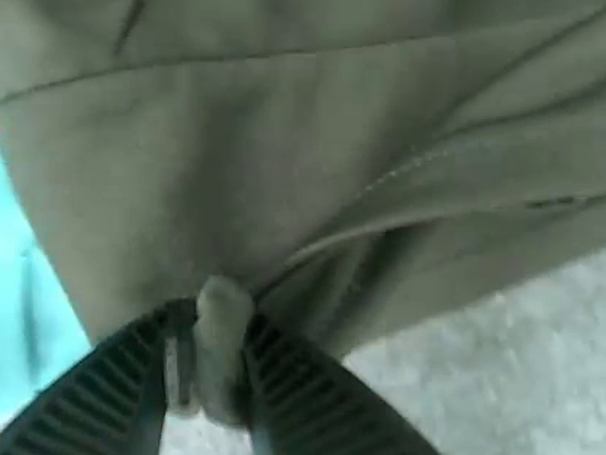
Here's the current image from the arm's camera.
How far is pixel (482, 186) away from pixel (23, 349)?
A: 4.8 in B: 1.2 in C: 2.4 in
A: 4.8 in
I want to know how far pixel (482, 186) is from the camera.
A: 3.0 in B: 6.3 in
B: 6.3 in
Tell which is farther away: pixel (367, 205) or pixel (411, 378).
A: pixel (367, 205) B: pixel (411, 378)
B: pixel (411, 378)
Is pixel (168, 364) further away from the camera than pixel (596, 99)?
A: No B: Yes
A: No
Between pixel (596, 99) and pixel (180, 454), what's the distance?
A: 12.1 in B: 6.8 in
B: 6.8 in
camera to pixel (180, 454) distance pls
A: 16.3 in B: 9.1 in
B: 9.1 in
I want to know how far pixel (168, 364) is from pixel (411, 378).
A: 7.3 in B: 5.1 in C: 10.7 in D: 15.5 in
B: 5.1 in
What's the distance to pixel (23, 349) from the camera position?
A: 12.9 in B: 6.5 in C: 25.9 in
B: 6.5 in
